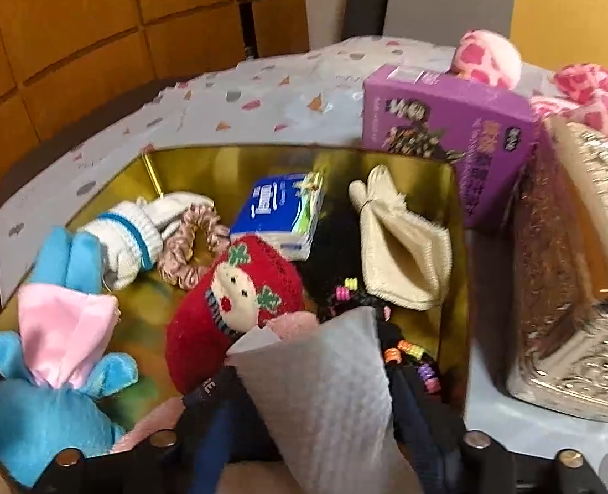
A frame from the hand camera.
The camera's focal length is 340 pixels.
what is distance of the purple box to the camera
Use centimetres. Tell me briefly. Write 'null' for anything that's not in the picture.
Somewhere near 20.4 cm.

Locate a grey waffle-textured cloth and estimate the distance from the camera (centimetres). Write 'null' for anything that's not in the picture.
(327, 393), 8.6 cm

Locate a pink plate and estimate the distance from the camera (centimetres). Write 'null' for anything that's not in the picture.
null

